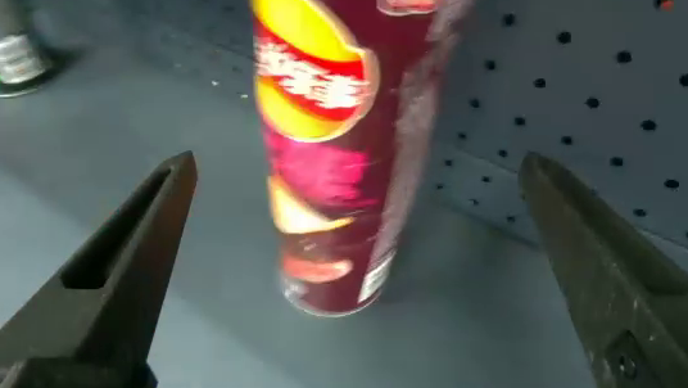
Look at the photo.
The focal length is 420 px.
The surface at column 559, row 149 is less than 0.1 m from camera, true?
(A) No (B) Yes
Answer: A
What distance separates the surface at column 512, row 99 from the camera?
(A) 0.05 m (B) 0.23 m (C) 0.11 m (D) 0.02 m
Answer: B
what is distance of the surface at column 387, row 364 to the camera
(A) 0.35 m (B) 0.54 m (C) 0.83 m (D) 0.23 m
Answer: D
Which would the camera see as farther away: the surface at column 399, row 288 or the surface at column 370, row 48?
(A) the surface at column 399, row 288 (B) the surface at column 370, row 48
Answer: A
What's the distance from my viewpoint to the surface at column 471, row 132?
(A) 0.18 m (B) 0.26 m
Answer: B
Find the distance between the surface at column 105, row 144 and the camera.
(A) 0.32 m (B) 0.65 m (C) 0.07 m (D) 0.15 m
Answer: A
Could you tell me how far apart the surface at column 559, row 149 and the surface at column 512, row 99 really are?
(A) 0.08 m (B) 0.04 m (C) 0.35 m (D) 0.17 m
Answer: B
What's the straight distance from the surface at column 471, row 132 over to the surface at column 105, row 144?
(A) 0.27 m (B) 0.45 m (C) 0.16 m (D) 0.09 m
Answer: A
